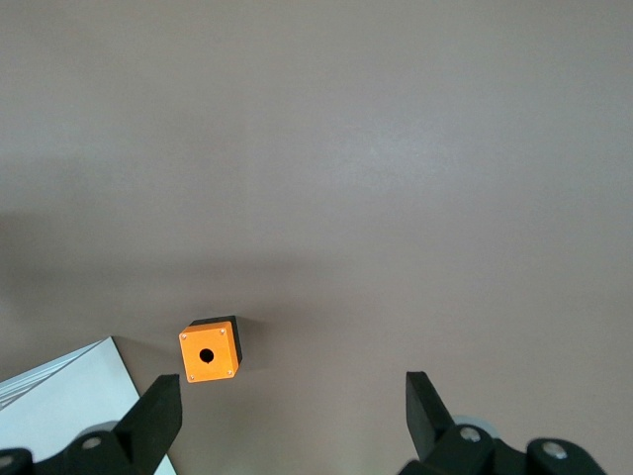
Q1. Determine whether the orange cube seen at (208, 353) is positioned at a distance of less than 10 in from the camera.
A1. No.

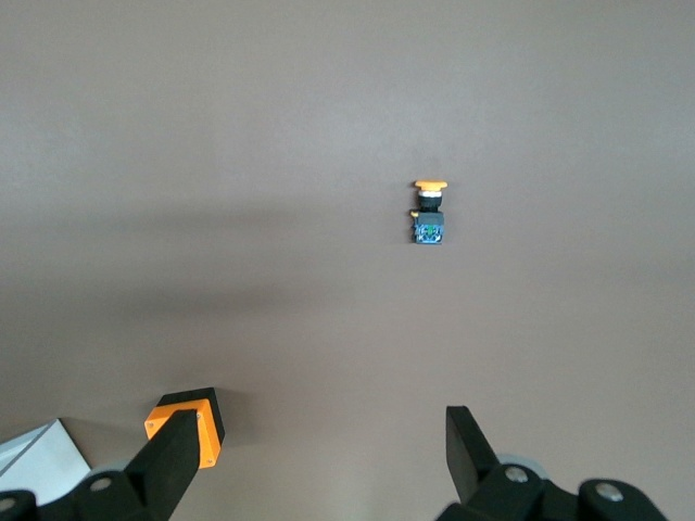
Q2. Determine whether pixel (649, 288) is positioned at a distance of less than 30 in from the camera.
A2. Yes.

